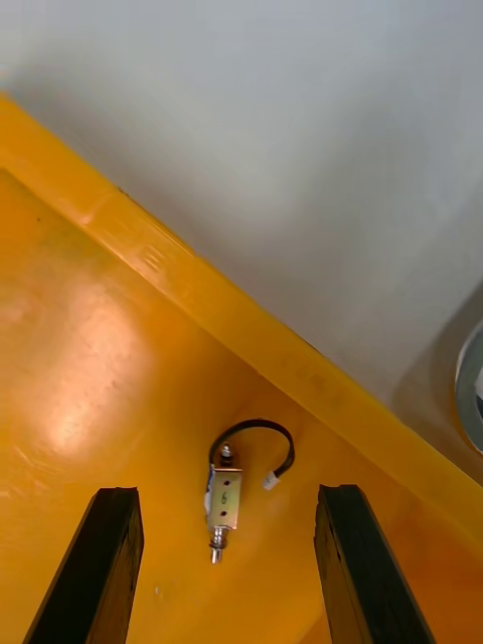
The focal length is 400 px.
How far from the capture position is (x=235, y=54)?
17.9 cm

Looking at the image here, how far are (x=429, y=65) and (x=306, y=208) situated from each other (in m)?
0.091

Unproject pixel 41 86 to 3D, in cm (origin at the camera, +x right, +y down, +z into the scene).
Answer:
(-8.4, -10.0, 17.3)

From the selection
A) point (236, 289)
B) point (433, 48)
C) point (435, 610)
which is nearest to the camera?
point (236, 289)

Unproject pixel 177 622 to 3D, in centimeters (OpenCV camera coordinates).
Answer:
(-2.8, 15.8, 19.8)

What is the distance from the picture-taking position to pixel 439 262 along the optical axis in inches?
7.69

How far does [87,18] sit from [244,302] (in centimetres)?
15.2

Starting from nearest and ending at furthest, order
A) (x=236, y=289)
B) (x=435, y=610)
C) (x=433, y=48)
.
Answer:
(x=236, y=289), (x=435, y=610), (x=433, y=48)

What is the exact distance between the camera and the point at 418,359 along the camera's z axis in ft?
0.650

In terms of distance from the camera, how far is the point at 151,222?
117mm

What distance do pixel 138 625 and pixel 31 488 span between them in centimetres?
8.9

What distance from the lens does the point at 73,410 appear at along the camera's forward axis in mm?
185

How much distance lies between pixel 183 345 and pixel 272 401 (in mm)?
51

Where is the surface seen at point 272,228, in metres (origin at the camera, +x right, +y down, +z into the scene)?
(0.019, -0.039, 0.187)

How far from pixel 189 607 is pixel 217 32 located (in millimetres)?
278

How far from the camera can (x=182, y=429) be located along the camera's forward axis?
0.190 meters

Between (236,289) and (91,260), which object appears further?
(91,260)

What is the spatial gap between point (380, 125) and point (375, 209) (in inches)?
1.58

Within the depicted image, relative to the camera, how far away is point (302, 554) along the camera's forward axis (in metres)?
0.201

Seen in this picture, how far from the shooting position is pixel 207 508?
185mm

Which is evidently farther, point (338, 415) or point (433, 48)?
point (433, 48)

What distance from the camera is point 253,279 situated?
18.8cm
